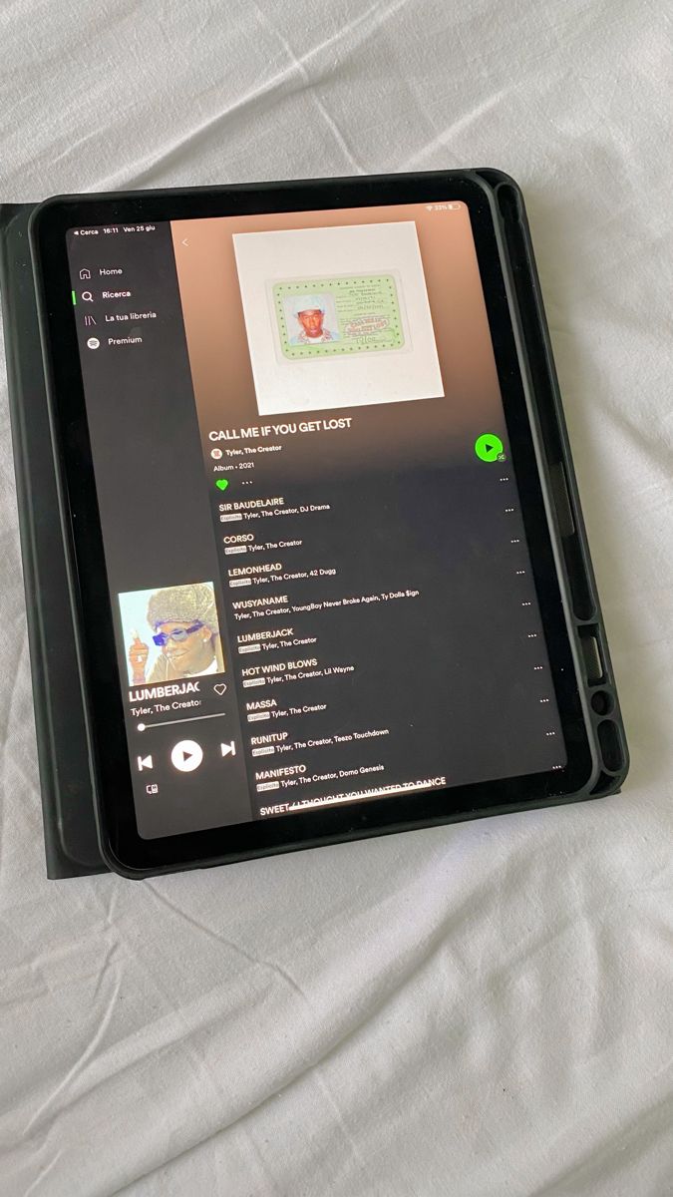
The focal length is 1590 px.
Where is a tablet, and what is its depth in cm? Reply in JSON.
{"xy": [304, 517], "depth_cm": 59.0}
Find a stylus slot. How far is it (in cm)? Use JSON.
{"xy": [529, 317], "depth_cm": 62.1}
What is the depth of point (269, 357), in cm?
59.2
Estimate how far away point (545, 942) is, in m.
0.61
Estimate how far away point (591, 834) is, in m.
0.62
